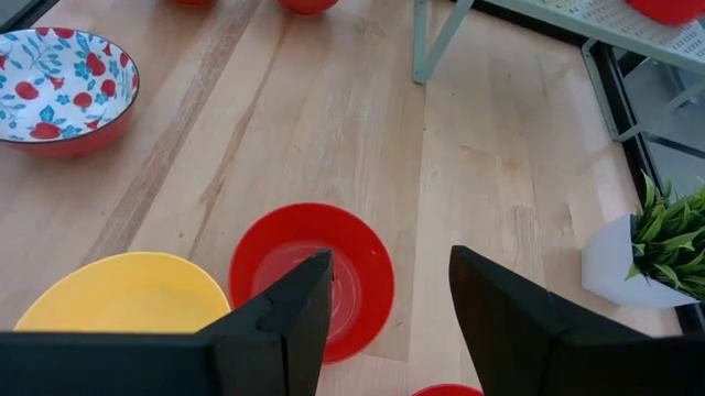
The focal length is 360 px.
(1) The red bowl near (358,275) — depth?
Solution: 29.8 cm
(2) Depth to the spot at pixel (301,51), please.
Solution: 43.1 cm
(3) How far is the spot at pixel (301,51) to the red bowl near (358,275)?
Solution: 28.6 cm
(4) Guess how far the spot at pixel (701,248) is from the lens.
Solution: 26.4 cm
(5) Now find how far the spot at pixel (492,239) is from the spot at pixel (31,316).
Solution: 36.6 cm
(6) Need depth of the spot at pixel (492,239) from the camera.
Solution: 36.5 cm
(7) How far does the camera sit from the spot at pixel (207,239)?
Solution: 29.2 cm
